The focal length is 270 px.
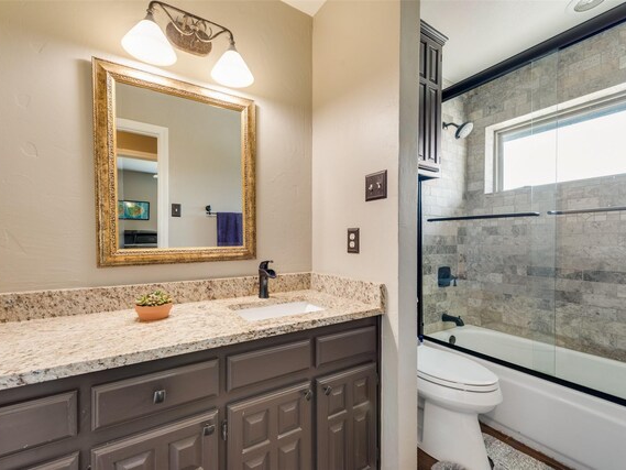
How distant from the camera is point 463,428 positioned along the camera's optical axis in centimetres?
146

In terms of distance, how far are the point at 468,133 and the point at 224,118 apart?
6.98ft

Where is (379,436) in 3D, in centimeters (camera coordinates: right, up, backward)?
(31, -95, -131)

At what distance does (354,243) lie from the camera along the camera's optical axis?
1.44m

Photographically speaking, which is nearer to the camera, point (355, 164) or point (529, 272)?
point (355, 164)

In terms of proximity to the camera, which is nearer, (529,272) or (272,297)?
(272,297)

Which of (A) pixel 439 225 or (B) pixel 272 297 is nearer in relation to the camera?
(B) pixel 272 297

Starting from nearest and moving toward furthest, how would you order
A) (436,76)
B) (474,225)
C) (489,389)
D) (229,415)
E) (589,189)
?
(229,415), (489,389), (436,76), (589,189), (474,225)

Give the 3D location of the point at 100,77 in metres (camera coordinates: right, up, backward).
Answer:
(-0.92, 0.68, -1.13)

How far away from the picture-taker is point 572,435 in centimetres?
153

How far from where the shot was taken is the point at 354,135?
1455 millimetres

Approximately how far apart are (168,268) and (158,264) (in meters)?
0.05

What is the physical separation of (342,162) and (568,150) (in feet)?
6.31

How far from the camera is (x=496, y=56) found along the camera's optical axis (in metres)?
2.24

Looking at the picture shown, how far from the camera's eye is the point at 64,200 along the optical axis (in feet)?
3.52

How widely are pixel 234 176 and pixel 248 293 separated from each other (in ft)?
2.14

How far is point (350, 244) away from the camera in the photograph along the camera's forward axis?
4.80ft

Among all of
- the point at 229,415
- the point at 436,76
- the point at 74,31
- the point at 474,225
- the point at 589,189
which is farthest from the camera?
the point at 474,225

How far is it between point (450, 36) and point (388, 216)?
1.66 m

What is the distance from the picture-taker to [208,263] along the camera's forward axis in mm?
1423

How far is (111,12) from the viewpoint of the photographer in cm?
117

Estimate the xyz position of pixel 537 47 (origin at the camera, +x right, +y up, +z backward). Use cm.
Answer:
(152, 127, -193)

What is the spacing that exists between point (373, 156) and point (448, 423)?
4.80ft
